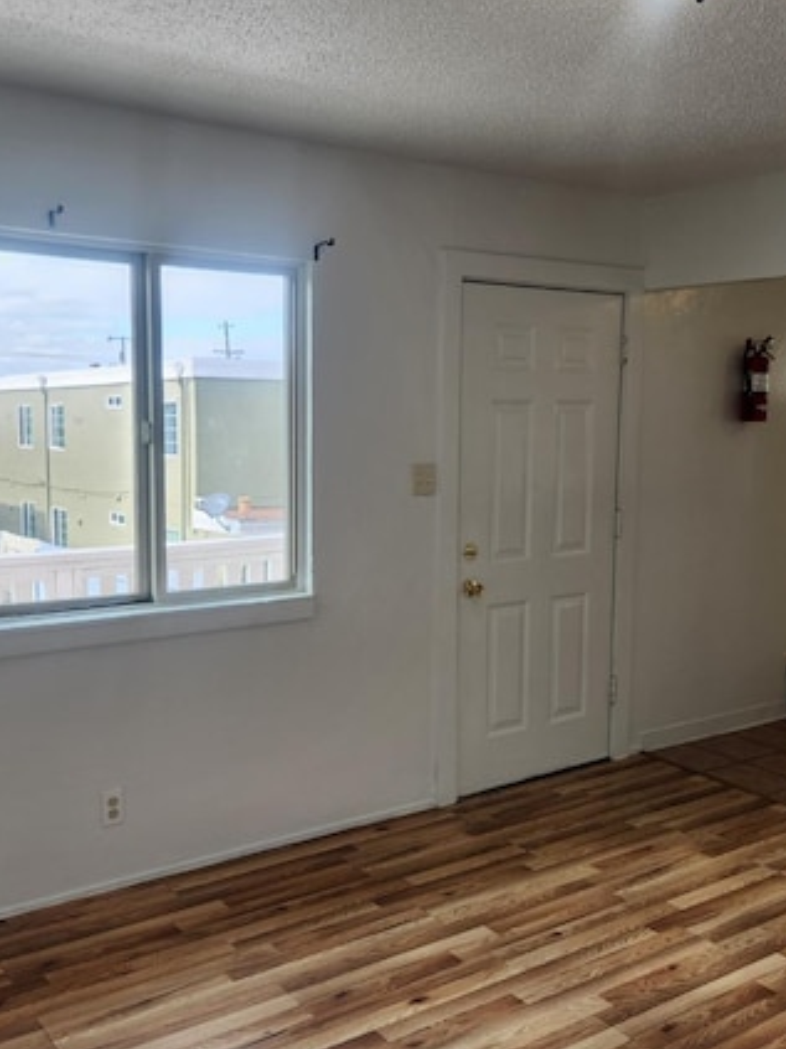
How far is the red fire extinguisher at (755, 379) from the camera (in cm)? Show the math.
Edge pixels: (756, 338), (749, 423)
Actual size ≈ 37.9 cm
Size in pixels = √((756 - 749)² + (423 - 338)²) = 85 px
Focal length ≈ 1050 px
Depth = focal length · actual size / size in pixels = 1050 · 37.9 / 85 = 468.2 cm
